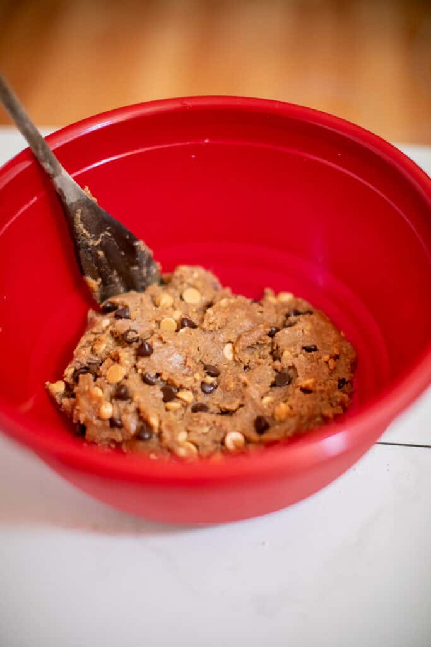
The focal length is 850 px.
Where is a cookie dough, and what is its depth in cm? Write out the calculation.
Location: (204, 369)
Edges: (47, 384), (354, 361)
Size in pixels = √((354 - 47)² + (384 - 361)²) = 308 px
True size ≈ 16.5 cm
Depth = focal length · true size / size in pixels = 850 · 16.5 / 308 = 45.5 cm
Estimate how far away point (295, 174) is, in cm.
49.7
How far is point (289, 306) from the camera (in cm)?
50.8
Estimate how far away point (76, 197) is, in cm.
46.0
